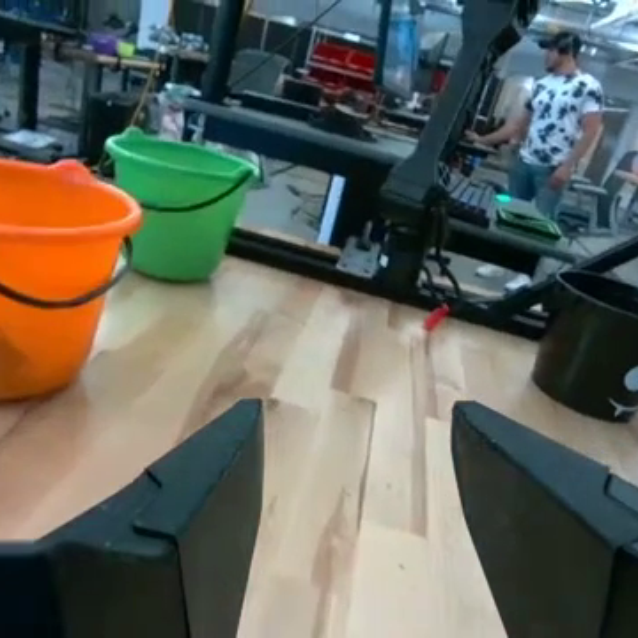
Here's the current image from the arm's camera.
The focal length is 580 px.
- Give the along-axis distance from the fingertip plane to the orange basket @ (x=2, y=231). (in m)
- 0.204m or so.
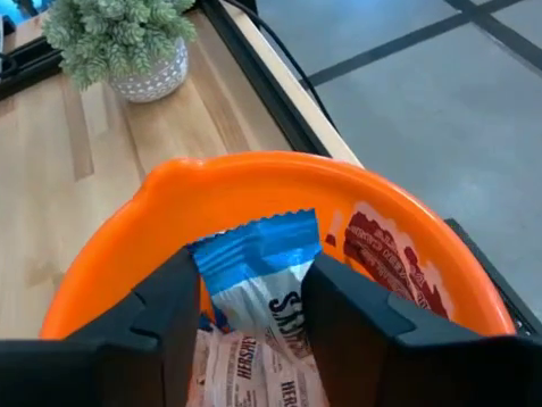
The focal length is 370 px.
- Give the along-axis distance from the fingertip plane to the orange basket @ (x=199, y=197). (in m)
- 0.071m or so.
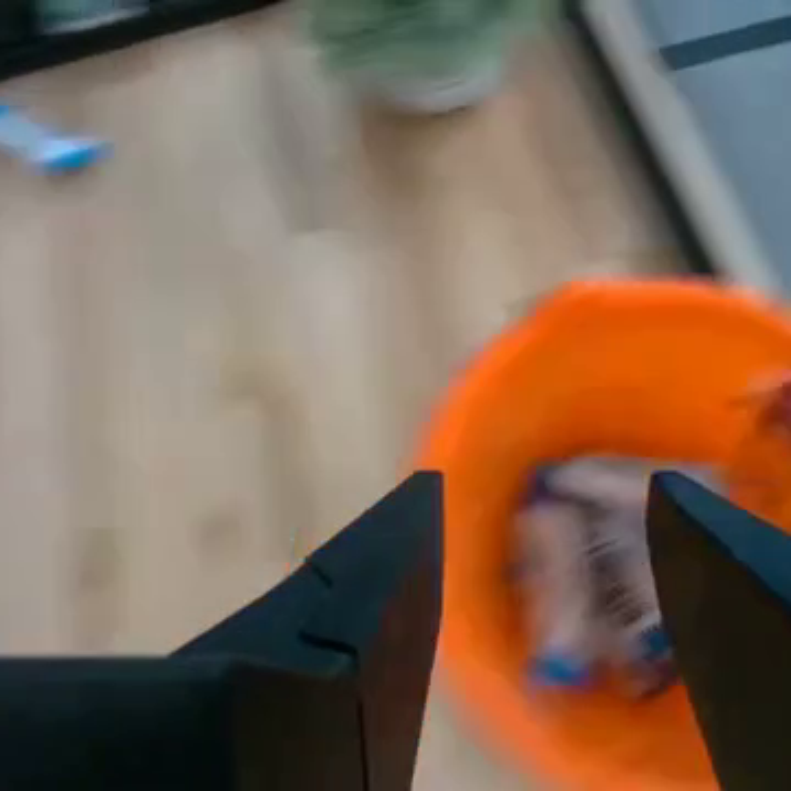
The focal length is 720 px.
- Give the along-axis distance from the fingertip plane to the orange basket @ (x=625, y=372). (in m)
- 0.173m or so.
